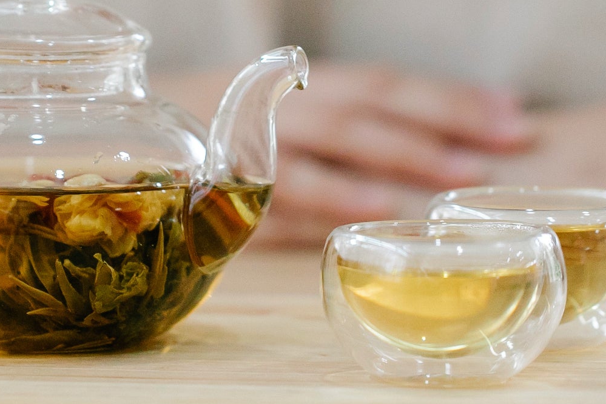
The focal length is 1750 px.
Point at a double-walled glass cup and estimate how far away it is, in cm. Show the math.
Position in the image: (443, 298)
Edges: (324, 296), (563, 299)
Size in pixels = √((563 - 324)² + (299 - 296)²) = 239 px
Physical size ≈ 7.1 cm
Distance = focal length · physical size / size in pixels = 1750 · 7.1 / 239 = 52.0 cm
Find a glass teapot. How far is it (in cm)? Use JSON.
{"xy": [32, 178], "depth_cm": 54.4}
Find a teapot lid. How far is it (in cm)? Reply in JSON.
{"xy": [34, 22], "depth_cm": 56.8}
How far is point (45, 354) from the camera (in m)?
0.555
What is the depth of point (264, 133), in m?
0.568
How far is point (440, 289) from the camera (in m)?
0.516
